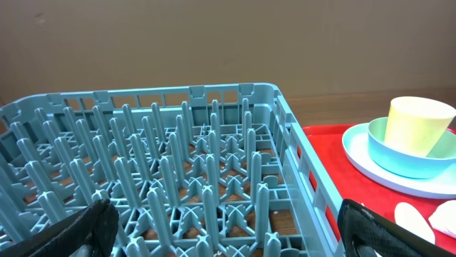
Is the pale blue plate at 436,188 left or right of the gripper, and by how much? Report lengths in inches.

right 11.4 inches

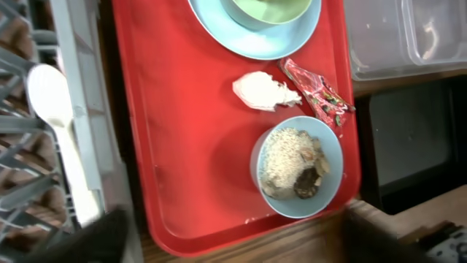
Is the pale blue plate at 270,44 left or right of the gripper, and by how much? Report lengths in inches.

right 1.8 inches

